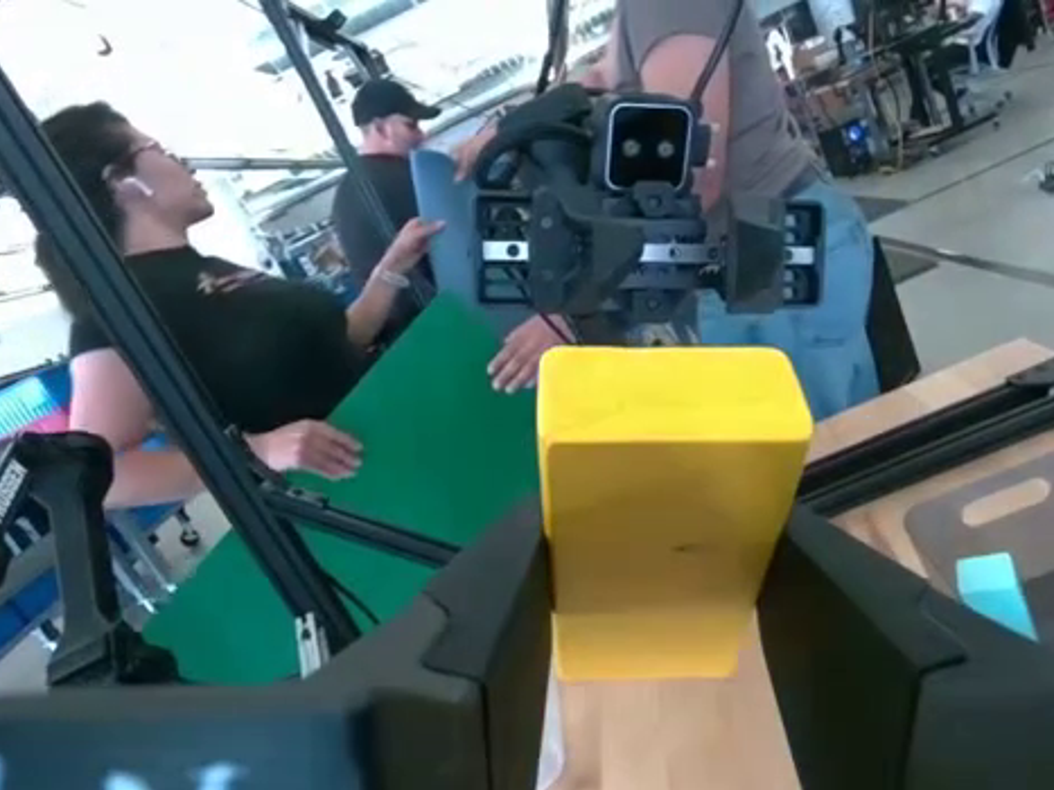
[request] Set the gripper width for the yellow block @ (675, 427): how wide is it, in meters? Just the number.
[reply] 0.029
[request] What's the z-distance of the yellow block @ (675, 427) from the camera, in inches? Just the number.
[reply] 3.0
